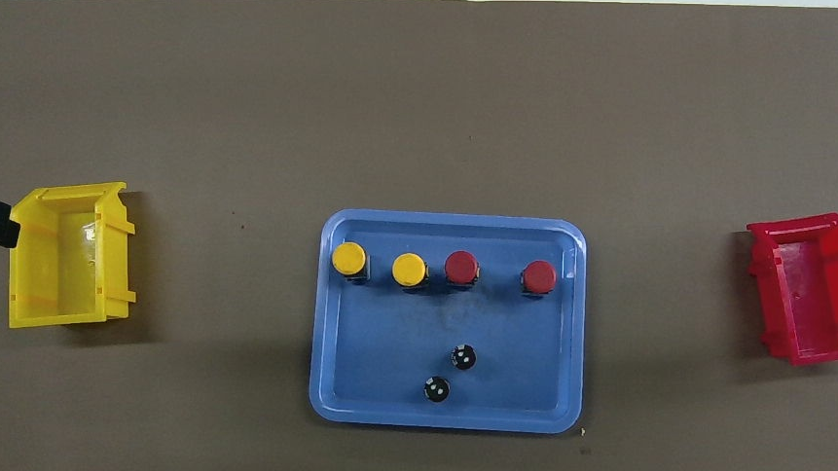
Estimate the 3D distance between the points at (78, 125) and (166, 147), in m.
0.123
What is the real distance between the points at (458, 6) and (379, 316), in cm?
42.8
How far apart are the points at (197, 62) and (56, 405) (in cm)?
47.6
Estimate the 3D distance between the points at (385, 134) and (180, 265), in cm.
31.4
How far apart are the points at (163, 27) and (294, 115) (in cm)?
21.4
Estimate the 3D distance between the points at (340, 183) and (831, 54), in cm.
67.4
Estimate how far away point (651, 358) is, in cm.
84.5
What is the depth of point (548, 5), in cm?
89.3
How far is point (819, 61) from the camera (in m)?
0.886
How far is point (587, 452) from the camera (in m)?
0.836
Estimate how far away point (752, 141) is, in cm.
87.8
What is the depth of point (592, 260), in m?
0.855
